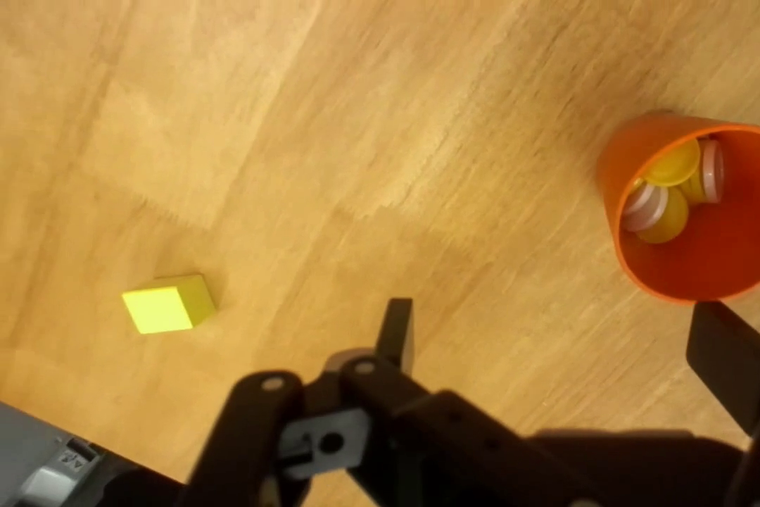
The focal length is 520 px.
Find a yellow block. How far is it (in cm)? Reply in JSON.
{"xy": [168, 306], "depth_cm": 30.3}
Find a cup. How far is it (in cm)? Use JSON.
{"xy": [745, 232], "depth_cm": 23.3}
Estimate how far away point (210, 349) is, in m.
0.350
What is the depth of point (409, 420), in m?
0.091
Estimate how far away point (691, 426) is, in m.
0.363
